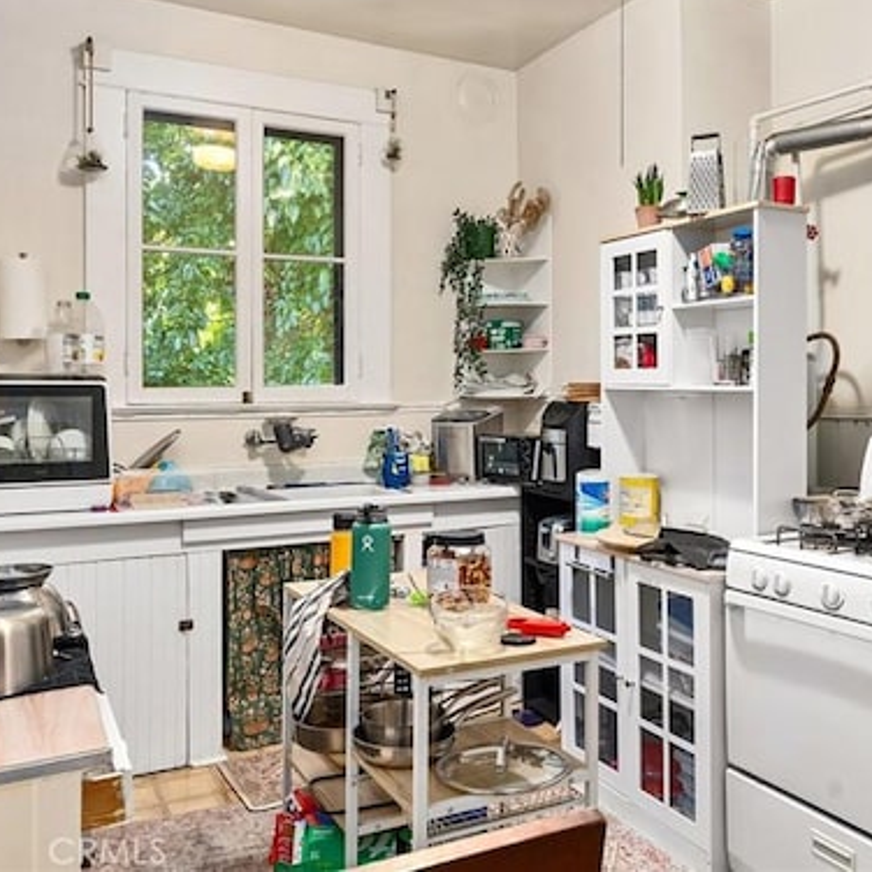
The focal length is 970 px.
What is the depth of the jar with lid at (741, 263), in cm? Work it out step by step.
Edge pixels: (741, 225), (741, 293)
Real span ≈ 19.9 cm
Span in pixels = 293 - 225 = 68 px
Depth = focal length · real span / span in pixels = 970 · 19.9 / 68 = 283.9 cm
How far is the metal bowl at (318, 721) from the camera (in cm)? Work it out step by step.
Edge pixels: (320, 691), (320, 753)
Real span ≈ 16.8 cm
Span in pixels = 753 - 691 = 62 px
Depth = focal length · real span / span in pixels = 970 · 16.8 / 62 = 262.8 cm
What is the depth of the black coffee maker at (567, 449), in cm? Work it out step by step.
Edge pixels: (566, 400), (566, 488)
Real span ≈ 34.6 cm
Span in pixels = 488 - 400 = 88 px
Depth = focal length · real span / span in pixels = 970 · 34.6 / 88 = 381.4 cm
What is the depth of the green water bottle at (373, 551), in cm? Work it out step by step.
Edge pixels: (375, 505), (368, 610)
Real span ≈ 24.7 cm
Span in pixels = √((375 - 368)² + (610 - 505)²) = 105 px
Depth = focal length · real span / span in pixels = 970 · 24.7 / 105 = 228.2 cm
